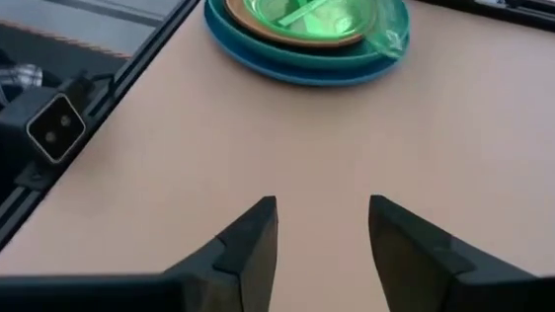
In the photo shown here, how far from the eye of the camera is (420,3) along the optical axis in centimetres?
49.6

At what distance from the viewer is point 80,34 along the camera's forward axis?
142.3cm

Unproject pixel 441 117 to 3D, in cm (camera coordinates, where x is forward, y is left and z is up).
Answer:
(34.8, -18.1, 4.3)

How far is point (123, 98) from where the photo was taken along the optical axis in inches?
12.71

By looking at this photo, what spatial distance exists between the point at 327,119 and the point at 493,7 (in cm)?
37.7

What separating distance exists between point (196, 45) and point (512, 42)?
0.443 m

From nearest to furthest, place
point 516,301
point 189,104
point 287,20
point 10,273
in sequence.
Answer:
point 516,301
point 10,273
point 189,104
point 287,20

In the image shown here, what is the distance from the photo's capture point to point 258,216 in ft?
0.290

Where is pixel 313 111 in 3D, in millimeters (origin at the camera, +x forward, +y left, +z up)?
(335, -38, 47)

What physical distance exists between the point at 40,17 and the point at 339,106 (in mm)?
1686

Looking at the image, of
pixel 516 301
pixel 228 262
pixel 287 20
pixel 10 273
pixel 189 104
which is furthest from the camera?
pixel 287 20

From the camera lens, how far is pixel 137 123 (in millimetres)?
305

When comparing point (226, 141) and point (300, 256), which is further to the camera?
point (226, 141)

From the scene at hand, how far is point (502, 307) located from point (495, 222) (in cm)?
28.1

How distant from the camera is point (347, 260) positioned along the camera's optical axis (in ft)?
0.798

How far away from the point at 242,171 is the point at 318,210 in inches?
2.93

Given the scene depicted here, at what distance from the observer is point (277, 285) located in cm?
22.8

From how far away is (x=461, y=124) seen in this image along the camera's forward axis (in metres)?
0.343

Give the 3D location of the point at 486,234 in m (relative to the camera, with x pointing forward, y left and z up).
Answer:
(0.266, -0.180, -0.067)

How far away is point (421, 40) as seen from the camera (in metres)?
0.434

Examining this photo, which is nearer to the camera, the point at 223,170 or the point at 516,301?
the point at 516,301

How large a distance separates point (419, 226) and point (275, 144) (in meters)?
0.230

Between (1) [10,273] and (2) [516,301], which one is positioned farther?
(1) [10,273]
